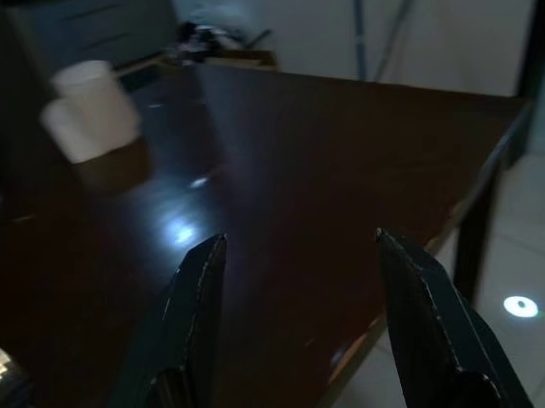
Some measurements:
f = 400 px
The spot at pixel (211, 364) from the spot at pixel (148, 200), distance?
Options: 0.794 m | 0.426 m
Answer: 0.426 m
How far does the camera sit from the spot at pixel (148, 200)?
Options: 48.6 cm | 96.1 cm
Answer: 48.6 cm
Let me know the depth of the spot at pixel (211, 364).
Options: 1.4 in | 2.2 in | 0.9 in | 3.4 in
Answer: 3.4 in
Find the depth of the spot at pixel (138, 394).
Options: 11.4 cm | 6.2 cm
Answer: 6.2 cm
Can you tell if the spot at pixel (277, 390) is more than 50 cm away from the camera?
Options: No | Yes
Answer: No
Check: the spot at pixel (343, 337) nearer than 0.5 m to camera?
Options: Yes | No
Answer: Yes
